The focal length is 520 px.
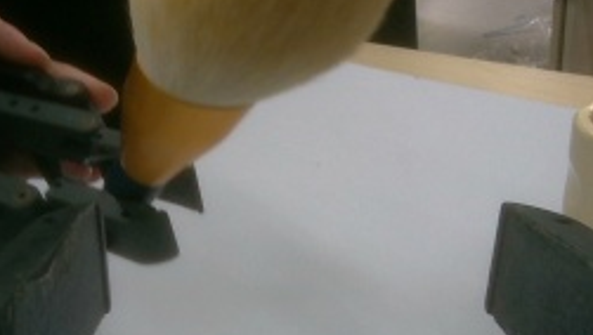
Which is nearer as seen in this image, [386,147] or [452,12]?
[386,147]

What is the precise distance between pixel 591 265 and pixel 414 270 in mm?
216

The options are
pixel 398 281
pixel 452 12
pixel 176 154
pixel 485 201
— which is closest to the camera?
pixel 176 154

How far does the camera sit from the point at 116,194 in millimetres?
147

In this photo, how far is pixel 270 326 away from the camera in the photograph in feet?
0.876

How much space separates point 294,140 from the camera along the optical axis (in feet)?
1.451

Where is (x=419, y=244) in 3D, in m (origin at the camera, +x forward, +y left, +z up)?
(0.304, -0.070, -0.045)

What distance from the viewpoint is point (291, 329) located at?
0.264 metres

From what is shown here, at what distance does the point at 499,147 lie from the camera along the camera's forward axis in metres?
0.377

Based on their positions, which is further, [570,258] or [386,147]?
[386,147]

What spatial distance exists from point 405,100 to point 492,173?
138 mm

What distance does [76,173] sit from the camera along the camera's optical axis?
6.99 inches

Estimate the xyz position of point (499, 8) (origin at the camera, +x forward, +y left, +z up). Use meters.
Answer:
(1.999, -0.742, 0.586)

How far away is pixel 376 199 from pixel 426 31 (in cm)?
198.6

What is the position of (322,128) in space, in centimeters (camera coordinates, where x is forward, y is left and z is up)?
(45.2, -2.1, 3.3)

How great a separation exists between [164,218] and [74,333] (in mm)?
76

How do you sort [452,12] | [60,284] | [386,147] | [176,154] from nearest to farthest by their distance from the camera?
1. [60,284]
2. [176,154]
3. [386,147]
4. [452,12]

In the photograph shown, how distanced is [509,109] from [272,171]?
191mm

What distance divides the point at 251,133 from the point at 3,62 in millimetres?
296

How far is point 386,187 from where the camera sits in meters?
0.360

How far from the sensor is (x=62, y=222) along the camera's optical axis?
0.262 feet

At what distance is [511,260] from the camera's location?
9.3 centimetres

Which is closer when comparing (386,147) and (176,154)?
(176,154)
